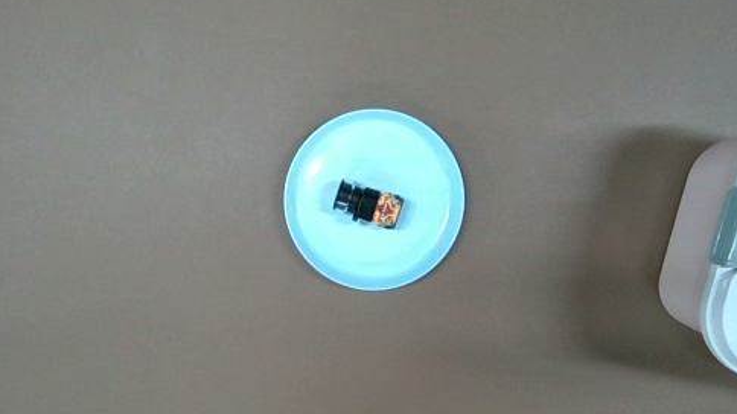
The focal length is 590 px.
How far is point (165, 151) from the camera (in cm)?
62.2
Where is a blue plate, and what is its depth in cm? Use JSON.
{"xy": [373, 148], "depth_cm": 61.2}
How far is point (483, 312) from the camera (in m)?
0.641
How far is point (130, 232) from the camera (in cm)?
63.4
